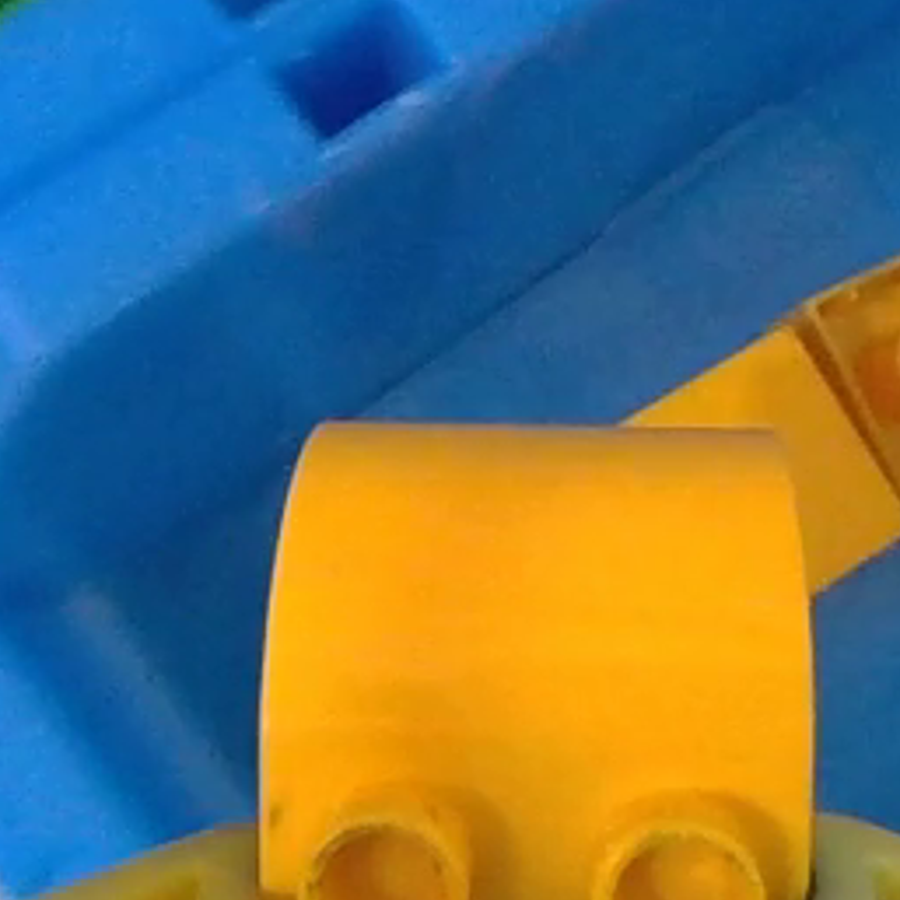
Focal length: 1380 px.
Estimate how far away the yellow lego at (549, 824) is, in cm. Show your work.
Physical span ≈ 3.0 cm
Edge pixels: (260, 824), (810, 824)
Span in pixels = 810 − 260 = 550 px
Depth = focal length × physical span ÷ span in pixels = 1380 × 3.0 ÷ 550 = 7.5 cm
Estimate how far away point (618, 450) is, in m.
0.086
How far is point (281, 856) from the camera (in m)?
0.074
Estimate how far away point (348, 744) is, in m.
0.075
